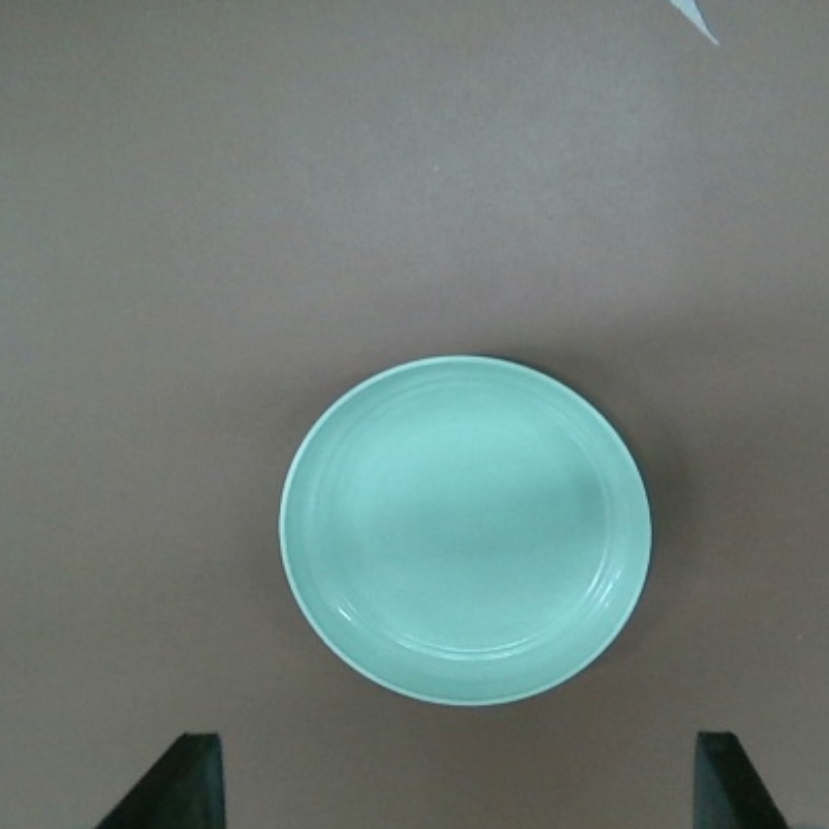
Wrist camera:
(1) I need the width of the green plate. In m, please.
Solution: 0.199 meters.
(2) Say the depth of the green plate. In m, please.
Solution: 0.446 meters.
